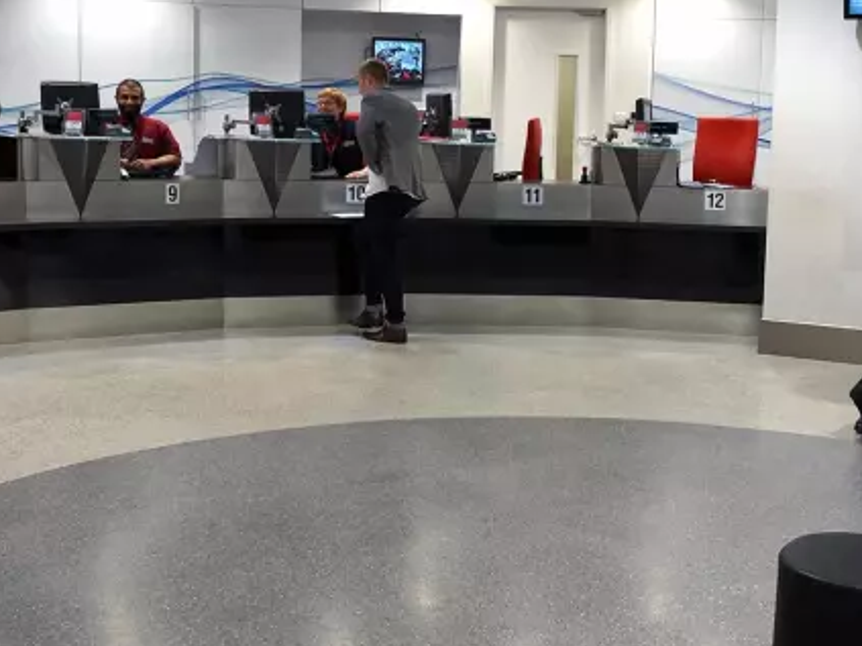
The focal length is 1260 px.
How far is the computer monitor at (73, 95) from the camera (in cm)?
777.3
